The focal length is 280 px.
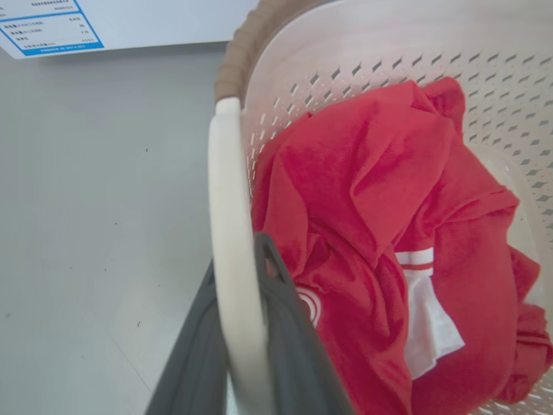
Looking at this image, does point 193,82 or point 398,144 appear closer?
point 398,144

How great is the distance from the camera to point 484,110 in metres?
0.223

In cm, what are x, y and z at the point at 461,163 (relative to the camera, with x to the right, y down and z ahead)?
(10.6, -2.5, 16.8)

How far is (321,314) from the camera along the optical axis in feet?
0.555

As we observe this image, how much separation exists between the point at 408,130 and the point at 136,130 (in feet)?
0.699

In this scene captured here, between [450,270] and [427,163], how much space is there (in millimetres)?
64

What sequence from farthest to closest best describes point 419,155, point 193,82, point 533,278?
point 193,82 → point 533,278 → point 419,155

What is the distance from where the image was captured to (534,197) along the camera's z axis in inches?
9.96

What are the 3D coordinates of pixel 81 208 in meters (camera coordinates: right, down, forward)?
(-0.164, 0.001, 0.220)

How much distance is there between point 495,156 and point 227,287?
28.9 centimetres

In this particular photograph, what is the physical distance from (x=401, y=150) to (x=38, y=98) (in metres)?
0.301

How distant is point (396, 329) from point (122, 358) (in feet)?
0.649

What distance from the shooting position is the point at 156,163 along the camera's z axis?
0.767 feet

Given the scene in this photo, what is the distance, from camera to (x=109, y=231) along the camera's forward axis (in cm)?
22.0

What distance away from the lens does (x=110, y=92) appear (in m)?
0.238

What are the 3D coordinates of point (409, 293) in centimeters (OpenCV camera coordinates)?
(8.0, 5.2, 17.6)

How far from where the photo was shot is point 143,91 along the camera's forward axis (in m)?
0.241

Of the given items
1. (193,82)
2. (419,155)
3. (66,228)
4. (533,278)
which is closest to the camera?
(419,155)

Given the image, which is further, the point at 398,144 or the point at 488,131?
the point at 488,131

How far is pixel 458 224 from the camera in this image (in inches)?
6.72

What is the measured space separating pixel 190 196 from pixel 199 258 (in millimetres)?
53

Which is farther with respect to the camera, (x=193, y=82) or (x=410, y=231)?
(x=193, y=82)

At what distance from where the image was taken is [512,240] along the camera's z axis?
0.249 metres
